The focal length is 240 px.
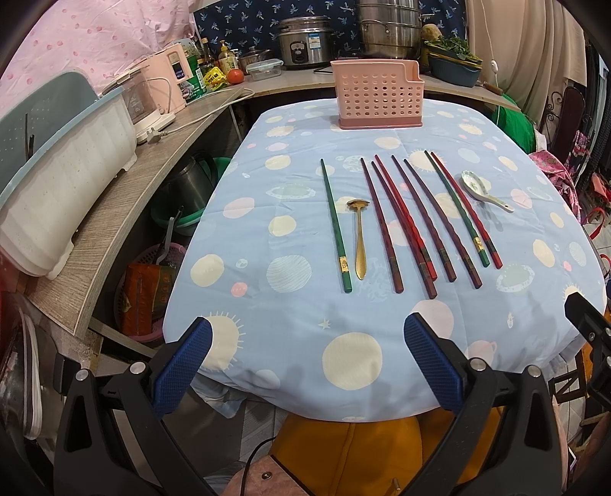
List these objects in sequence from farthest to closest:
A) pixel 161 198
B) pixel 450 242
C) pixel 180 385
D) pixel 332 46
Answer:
pixel 332 46, pixel 161 198, pixel 450 242, pixel 180 385

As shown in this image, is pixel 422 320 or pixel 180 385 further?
pixel 422 320

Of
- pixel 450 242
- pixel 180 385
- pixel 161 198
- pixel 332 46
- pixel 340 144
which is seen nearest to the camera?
pixel 180 385

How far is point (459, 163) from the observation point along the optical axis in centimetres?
32.6

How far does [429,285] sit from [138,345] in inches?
18.03

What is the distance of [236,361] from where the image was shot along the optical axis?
0.649 ft

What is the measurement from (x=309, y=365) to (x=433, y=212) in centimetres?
23.6

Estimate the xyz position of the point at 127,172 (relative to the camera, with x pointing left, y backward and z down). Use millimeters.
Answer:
(381, -374, -160)

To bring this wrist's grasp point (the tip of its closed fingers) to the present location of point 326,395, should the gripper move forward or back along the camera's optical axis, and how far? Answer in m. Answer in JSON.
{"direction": "forward", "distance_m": 0.040}

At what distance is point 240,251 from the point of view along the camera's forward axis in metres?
0.281

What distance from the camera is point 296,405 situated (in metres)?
0.175

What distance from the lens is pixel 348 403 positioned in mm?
163

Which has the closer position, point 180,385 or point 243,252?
point 180,385

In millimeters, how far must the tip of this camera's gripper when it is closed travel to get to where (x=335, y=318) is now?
92

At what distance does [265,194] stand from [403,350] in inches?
10.93

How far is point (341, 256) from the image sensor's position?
9.83 inches

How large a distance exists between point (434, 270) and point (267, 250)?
19.0 centimetres

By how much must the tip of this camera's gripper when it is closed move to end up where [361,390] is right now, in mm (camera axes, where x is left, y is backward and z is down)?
(-47, -37, 86)

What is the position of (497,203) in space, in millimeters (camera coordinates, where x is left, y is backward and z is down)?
(-263, -240, -61)

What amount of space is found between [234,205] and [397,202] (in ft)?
0.767

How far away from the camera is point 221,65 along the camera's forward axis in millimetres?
829

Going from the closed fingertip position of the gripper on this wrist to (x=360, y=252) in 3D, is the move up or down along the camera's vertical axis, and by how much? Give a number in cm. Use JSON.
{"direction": "up", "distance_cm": 2.9}

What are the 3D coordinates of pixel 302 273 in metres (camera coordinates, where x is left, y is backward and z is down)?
(0.004, -0.249, 0.027)

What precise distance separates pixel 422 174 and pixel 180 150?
43.4cm

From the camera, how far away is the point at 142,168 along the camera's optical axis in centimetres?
36.2

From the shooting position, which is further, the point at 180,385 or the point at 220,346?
the point at 220,346

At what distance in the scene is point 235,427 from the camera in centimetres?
53.5
